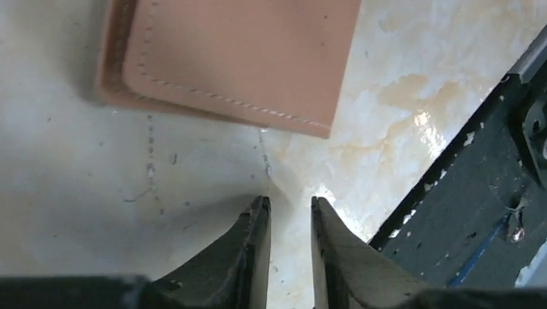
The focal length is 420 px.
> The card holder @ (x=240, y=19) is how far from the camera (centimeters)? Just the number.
11.4
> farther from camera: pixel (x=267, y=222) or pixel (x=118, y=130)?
pixel (x=267, y=222)
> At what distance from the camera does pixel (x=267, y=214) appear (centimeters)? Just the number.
14.6
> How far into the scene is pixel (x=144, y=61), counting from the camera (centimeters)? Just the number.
10.2
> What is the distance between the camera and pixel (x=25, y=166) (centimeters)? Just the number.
11.3
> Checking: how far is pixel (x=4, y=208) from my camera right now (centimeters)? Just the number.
11.3
